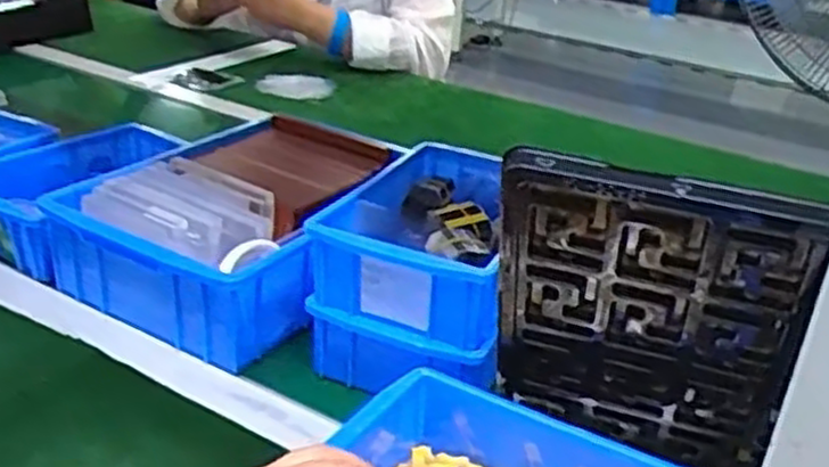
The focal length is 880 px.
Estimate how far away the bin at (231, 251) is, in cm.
73.6
